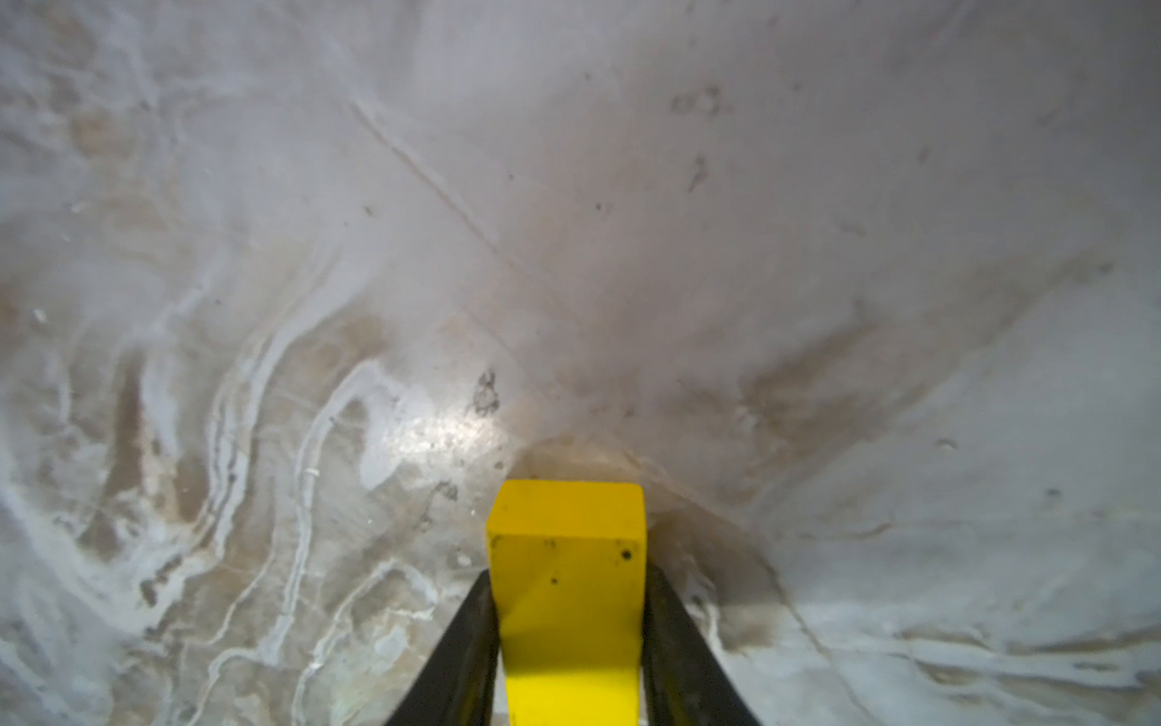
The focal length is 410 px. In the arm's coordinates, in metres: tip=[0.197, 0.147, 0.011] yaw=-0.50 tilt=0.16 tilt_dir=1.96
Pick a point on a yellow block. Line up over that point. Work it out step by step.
Yellow block: pixel (566, 530)
Where the gripper would land: (575, 592)
Offset right in the picture ≈ 0.000 m
Offset up in the picture ≈ 0.027 m
Picture right, in the arm's axes = (cos(yaw), sin(yaw)) = (cos(-0.50), sin(-0.50)) = (0.878, -0.479)
Picture up, in the arm's axes = (-sin(yaw), cos(yaw)) = (0.479, 0.878)
Move = offset right × picture right + offset up × picture up = 0.000 × (0.878, -0.479) + 0.027 × (0.479, 0.878) = (0.013, 0.024) m
Goal = tip + move = (0.197, 0.147) + (0.013, 0.024) = (0.210, 0.171) m
Length of the move = √(0.013² + 0.024²) = 0.027 m
Lined up before moving (within 0.02 m)? 0.027 ≥ 0.02, so no
